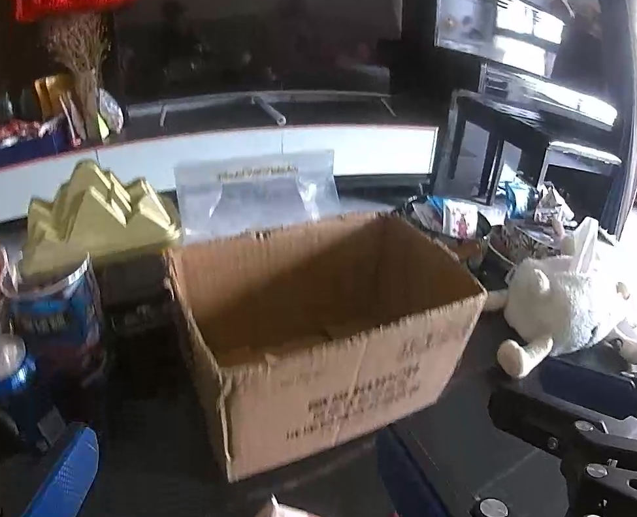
**closer to camera: the surface at (371, 292) or the surface at (366, 40)?**
The surface at (371, 292).

**How much more distant from the viewpoint is the surface at (326, 103) than the surface at (452, 347)? Report lengths in feet.**
Depth difference is 4.4 feet.

**Determine whether the surface at (540, 178) is positioned at a distance of less than 11 feet from the camera. Yes or no?**
yes

